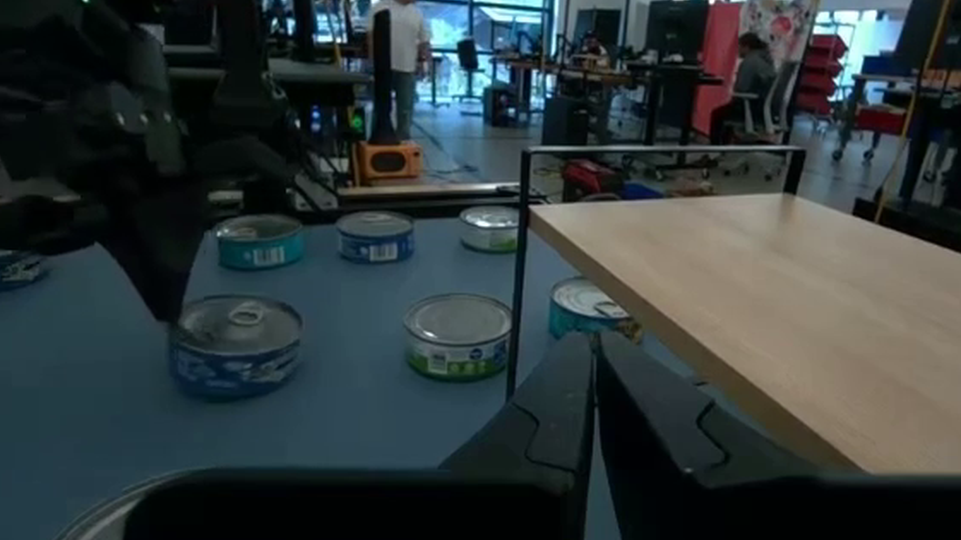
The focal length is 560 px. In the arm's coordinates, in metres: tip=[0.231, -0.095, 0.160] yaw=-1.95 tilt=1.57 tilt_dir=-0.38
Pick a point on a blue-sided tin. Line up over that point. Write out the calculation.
Blue-sided tin: pixel (237, 331)
Going straight down, the gripper lands at: (578, 477)
Offset right in the picture ~ -0.213 m
Offset up in the picture ~ 0.251 m
Picture right, in the arm's axes = (cos(yaw), sin(yaw)) = (cos(-1.95), sin(-1.95)) = (-0.370, -0.929)
Picture up, in the arm's axes = (-sin(yaw), cos(yaw)) = (0.929, -0.370)
Move = offset right * picture right + offset up * picture up = -0.213 * (-0.370, -0.929) + 0.251 * (0.929, -0.370) = (0.312, 0.105) m
New position = tip + move = (0.231, -0.095) + (0.312, 0.105) = (0.543, 0.010) m
Length of the move = sqrt(0.312**2 + 0.105**2) = 0.329 m
Lined up before moving (within 0.02 m)? 0.329 >= 0.02, so no
